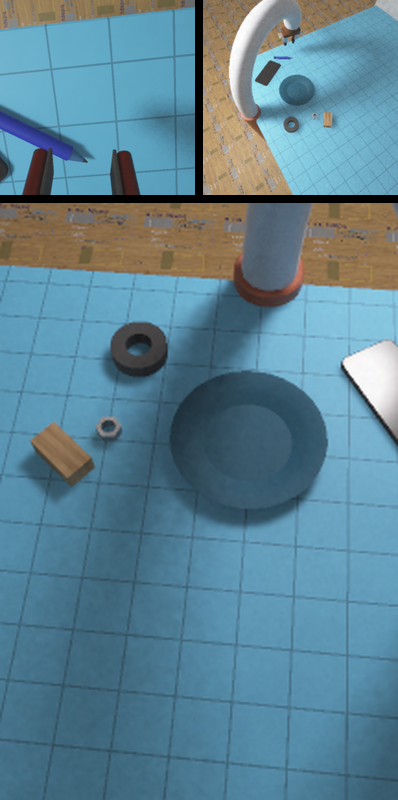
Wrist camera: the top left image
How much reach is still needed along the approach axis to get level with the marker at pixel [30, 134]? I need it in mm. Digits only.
62
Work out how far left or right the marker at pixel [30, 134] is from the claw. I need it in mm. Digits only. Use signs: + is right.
-48
